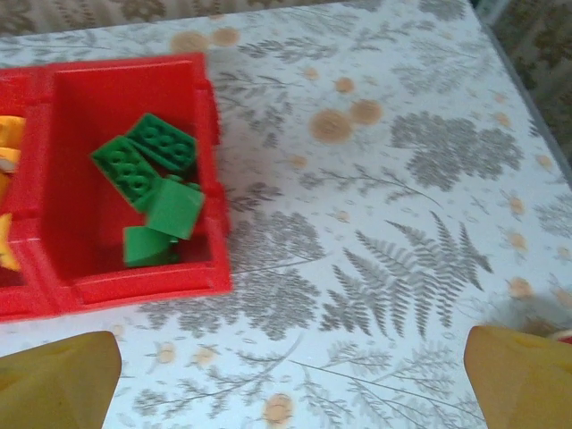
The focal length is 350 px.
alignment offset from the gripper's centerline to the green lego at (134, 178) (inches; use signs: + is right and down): [-5.0, 0.9]
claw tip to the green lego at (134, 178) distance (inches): 9.5
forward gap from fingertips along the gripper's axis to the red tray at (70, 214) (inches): 6.2
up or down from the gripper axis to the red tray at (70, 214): down
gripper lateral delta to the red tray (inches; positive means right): -6.2
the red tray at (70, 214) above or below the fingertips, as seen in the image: above
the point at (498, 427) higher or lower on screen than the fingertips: lower
